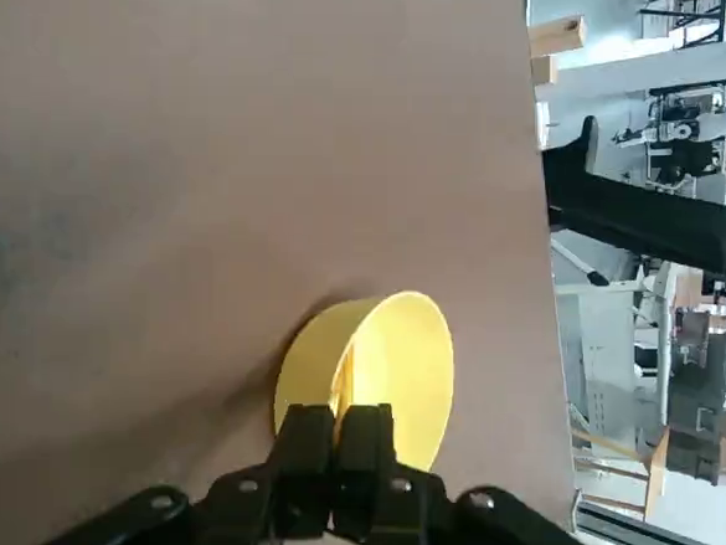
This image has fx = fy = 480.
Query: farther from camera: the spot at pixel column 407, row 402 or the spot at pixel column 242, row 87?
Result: I'd go with the spot at pixel column 407, row 402.
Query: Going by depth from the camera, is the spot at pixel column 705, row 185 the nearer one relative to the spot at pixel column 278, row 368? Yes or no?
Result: No
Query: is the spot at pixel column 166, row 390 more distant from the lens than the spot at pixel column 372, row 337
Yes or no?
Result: No
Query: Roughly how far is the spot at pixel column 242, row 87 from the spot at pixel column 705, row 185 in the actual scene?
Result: About 497.3 centimeters.
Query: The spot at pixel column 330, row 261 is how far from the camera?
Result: The camera is 26.7 centimeters from the spot at pixel column 330, row 261.
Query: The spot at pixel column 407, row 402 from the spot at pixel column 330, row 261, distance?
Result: About 10.3 centimeters apart.
